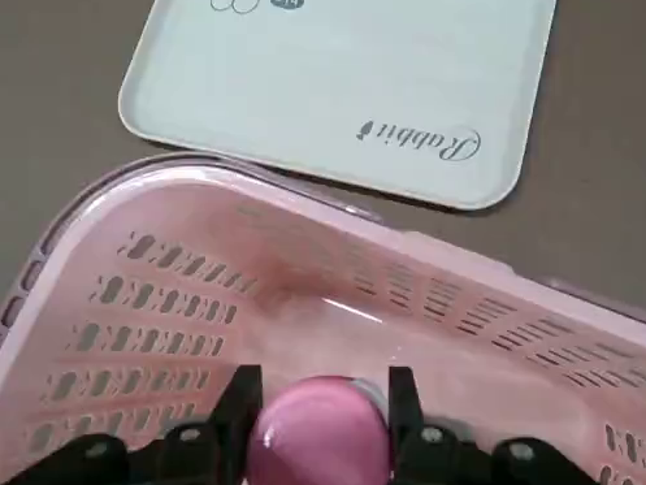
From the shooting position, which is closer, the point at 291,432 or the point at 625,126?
the point at 291,432

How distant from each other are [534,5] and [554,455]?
36.0 centimetres

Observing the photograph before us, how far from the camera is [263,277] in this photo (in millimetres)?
334

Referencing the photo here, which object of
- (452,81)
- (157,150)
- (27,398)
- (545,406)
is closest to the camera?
(27,398)

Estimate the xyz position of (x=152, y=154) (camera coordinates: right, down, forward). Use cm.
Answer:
(-13.1, -6.9, 39.6)

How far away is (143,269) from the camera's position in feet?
0.773

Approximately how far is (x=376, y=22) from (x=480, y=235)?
0.604 ft

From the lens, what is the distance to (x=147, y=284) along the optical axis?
0.244 m

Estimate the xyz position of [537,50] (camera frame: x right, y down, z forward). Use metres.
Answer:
(0.157, -0.141, 0.355)

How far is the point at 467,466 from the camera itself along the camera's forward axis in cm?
10.3

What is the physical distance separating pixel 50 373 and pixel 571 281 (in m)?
0.296

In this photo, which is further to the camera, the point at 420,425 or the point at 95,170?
the point at 95,170

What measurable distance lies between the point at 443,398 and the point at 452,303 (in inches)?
4.60

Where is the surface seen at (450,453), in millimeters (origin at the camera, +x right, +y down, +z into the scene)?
(26, 43, 101)

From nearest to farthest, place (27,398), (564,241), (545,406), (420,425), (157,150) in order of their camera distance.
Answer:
(420,425) < (27,398) < (545,406) < (564,241) < (157,150)

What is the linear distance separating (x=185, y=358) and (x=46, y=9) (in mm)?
343

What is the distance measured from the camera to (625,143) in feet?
1.090

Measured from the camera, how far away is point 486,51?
1.187ft

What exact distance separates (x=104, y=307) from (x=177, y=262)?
41mm

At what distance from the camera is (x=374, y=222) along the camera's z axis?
18.3cm

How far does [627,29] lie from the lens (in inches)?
13.69

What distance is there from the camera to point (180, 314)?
281 mm

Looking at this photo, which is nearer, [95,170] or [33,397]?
[33,397]
